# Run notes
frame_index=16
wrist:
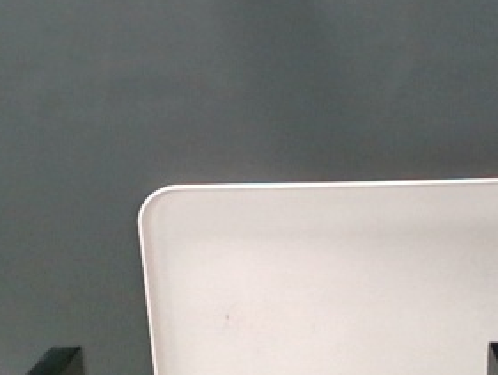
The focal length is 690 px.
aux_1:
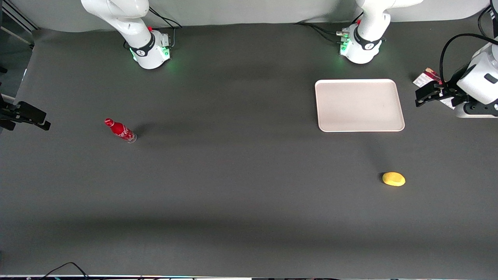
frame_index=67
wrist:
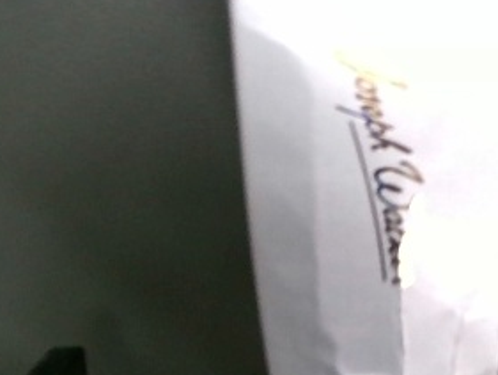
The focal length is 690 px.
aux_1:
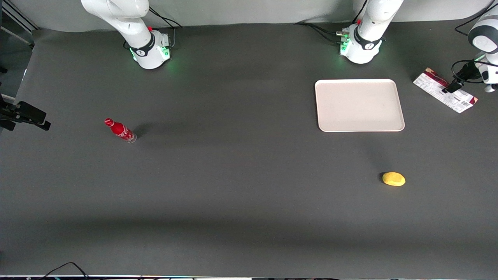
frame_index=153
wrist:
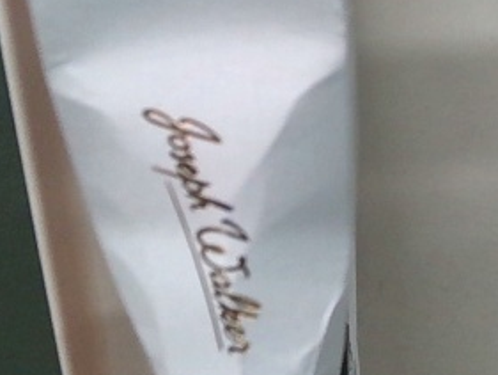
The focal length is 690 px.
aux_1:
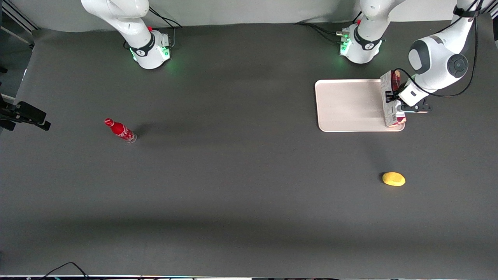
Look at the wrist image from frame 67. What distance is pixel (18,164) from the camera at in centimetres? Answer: approximately 19.7 centimeters
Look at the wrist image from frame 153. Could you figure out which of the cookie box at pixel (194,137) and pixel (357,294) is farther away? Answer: pixel (357,294)
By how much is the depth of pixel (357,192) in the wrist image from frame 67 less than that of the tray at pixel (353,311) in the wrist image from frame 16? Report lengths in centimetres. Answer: 52.7 centimeters
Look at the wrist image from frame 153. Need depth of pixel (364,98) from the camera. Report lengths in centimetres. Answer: approximately 17.6 centimeters
